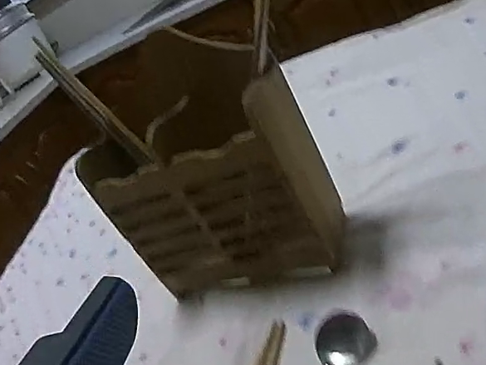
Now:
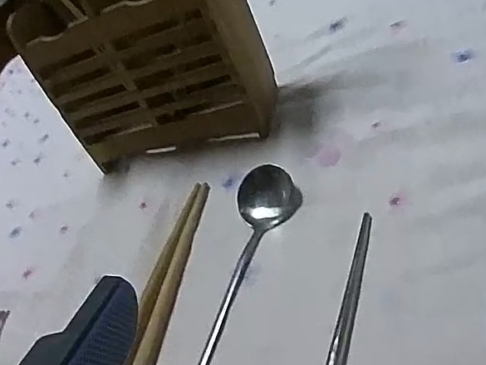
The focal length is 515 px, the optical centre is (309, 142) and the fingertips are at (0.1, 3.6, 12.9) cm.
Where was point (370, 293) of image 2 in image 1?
out of view
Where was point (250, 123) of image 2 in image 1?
[321, 260]
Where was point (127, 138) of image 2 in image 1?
[200, 271]
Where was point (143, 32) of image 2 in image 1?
[214, 181]
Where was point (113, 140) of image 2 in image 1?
[186, 272]
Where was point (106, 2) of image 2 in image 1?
[175, 149]
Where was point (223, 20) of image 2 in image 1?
[293, 169]
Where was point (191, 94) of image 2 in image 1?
[262, 235]
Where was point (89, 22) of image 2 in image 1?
[160, 171]
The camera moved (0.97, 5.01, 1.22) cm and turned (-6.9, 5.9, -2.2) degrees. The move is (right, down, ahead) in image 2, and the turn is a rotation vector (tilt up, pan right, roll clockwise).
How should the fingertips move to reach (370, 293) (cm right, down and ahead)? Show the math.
Match in image 1: out of view, so can't triangulate
Estimated depth ≈ 21.6 cm
Right of the camera ≈ 2.6 cm
Down from the camera ≈ 6.6 cm
Offset = (right, down, depth) − fingertips = (2.6, 6.6, 21.6) − (0.1, 3.6, 12.9) = (2.5, 3.0, 8.7) cm
Is that point where the fingertips would close? no
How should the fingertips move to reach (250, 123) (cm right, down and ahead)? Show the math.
Match in image 1: (321, 260)
Lens distortion: small
With the camera's turn undone = (321, 260) rotated by (6.9, -5.9, 2.2) degrees = (265, 196)
Disparity in y = 196 − 123 = 73 px
Pixels from centre = 196 − 142 = 54 px
Depth = (focal length × move down − pixels from centre × move ahead) ÷ disparity = (515 × 5.01 − 54 × 1.22) ÷ 73 = (2580.15 − 65.88) ÷ 73 = 2514.27 ÷ 73 = 34.4 cm
Right of the camera = (x − centre x) × depth ÷ focal length = (250 − 309) × 34.4 ÷ 515 = -3.9 cm
Down from the camera = (y − centre y) × depth ÷ focal length = (123 − 142) × 34.4 ÷ 515 = -1.3 cm
Offset = (right, down, depth) − fingertips = (-3.9, -1.3, 34.4) − (0.1, 3.6, 12.9) = (-4.0, -4.9, 21.5) cm
Is that point where the fingertips would close? no
